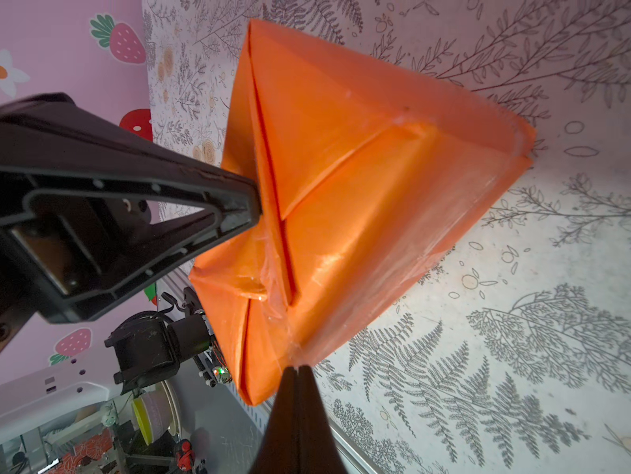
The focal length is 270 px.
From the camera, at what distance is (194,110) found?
0.39 metres

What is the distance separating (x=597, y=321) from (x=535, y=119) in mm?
100

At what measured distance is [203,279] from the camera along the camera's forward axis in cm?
13.4

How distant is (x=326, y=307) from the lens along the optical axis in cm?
8.7

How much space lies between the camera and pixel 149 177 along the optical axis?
0.255ft

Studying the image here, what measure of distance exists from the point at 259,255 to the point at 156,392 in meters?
0.80

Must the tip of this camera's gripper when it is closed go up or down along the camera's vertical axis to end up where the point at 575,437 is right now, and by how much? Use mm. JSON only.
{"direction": "down", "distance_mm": 54}

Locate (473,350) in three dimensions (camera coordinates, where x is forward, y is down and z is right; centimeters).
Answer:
(18.4, 7.0, 10.4)

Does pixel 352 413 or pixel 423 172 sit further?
pixel 352 413

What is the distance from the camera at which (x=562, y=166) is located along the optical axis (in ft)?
0.46

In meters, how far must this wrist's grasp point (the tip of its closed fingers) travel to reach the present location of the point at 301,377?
0.01

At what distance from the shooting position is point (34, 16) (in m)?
0.40

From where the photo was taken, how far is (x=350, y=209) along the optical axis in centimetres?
7.2

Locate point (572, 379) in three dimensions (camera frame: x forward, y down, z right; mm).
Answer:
(154, 72, 137)

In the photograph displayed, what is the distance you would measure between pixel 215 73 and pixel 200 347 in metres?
0.38

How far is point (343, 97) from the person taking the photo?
0.07 m

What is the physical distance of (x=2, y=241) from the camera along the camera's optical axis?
7.3 cm

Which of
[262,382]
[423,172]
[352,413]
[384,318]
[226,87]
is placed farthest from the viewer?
[226,87]

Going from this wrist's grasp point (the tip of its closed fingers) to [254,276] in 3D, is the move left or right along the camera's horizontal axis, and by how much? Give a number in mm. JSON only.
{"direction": "left", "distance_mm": 18}

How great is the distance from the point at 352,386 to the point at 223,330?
185mm

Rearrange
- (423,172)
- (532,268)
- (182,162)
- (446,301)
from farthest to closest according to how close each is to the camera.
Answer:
(446,301) > (532,268) > (182,162) > (423,172)

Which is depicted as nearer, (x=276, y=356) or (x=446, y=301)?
(x=276, y=356)

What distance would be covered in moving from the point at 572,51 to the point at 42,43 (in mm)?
694

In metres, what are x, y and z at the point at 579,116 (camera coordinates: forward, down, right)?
(0.133, -0.054, 0.125)

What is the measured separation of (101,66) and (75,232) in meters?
0.60

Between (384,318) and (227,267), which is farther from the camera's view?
(384,318)

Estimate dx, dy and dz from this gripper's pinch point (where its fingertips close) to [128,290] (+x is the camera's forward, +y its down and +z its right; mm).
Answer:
(3, -29, -65)
